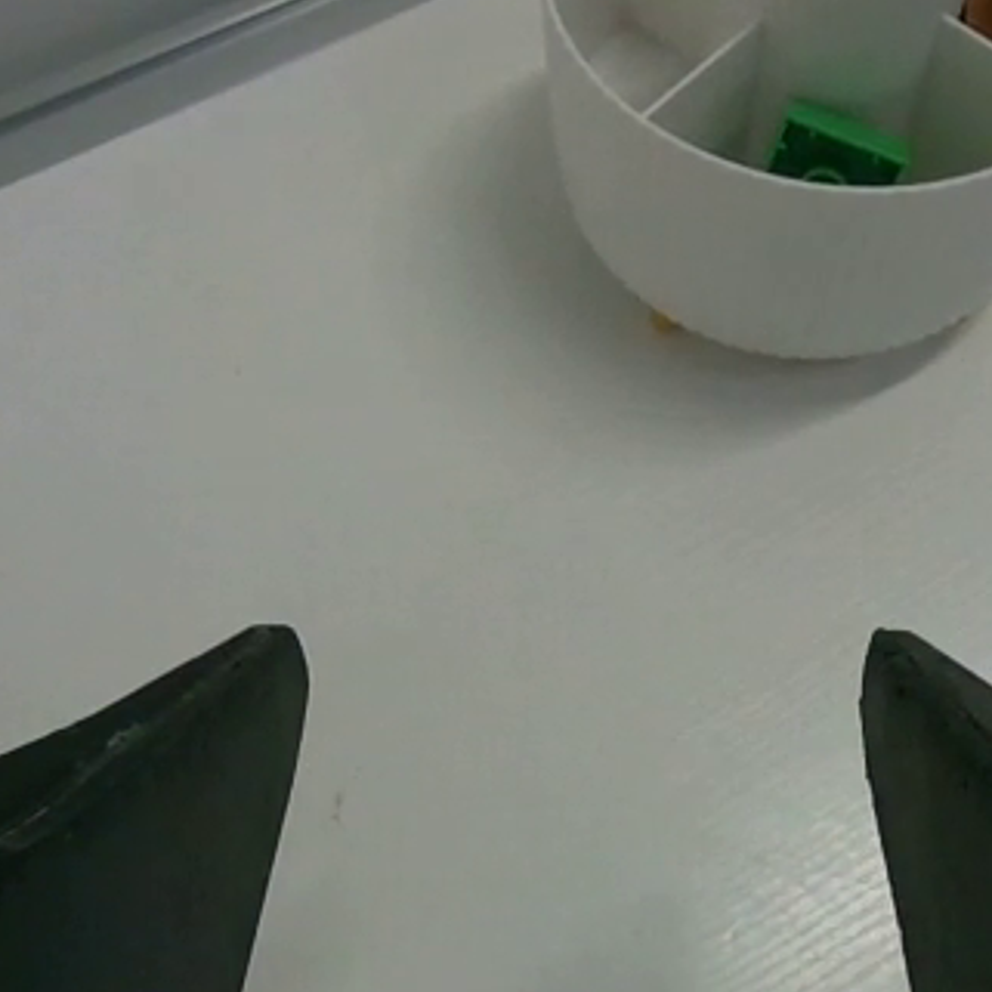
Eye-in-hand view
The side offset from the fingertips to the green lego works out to 2in to the right.
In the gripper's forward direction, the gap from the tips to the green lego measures 7in.
